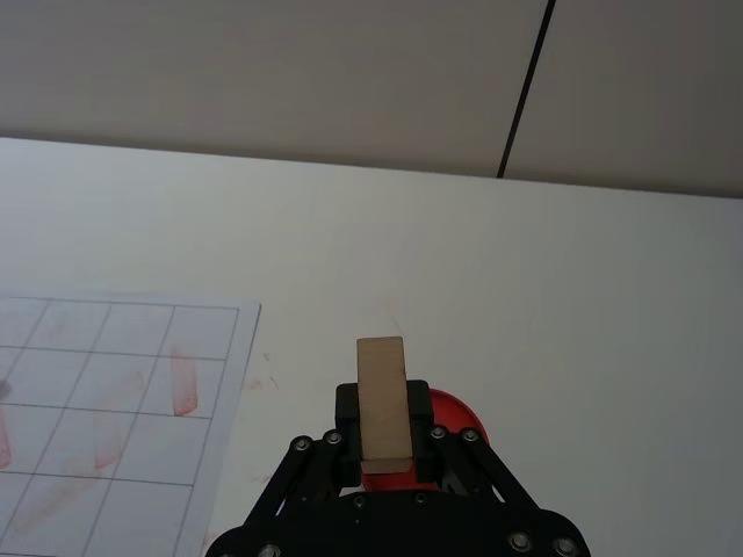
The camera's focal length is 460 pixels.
What's the biggest dimension of the stamp?
A) 1 inch
B) 2 inches
B) 2 inches
What's the range from the camera to the stamp?
A) 6 inches
B) 12 inches
C) 24 inches
A) 6 inches
